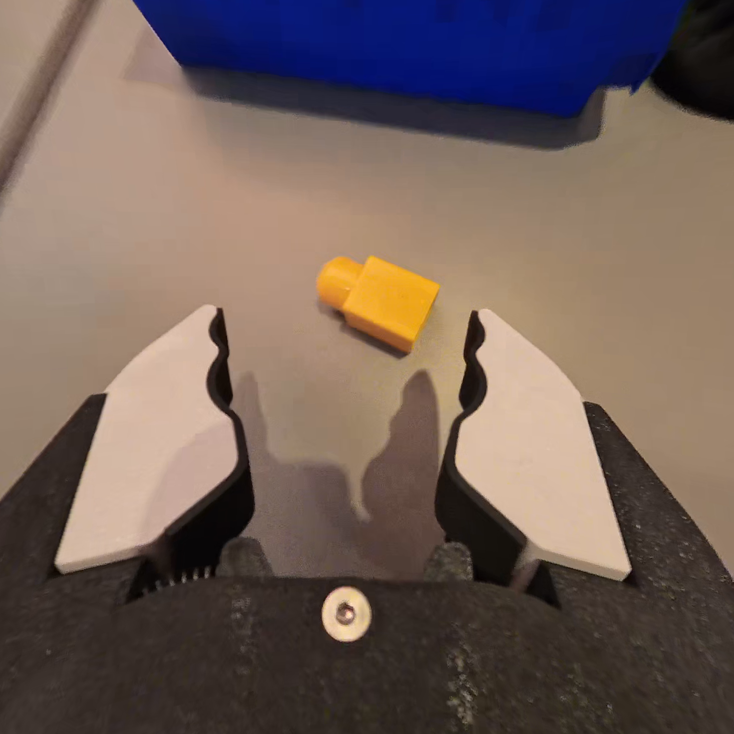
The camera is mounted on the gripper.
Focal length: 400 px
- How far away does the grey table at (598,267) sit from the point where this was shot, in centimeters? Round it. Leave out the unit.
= 22
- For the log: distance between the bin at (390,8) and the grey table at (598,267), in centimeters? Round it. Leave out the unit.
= 17
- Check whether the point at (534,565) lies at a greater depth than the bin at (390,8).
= no
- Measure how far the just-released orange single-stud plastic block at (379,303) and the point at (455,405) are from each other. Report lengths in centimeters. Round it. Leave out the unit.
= 7
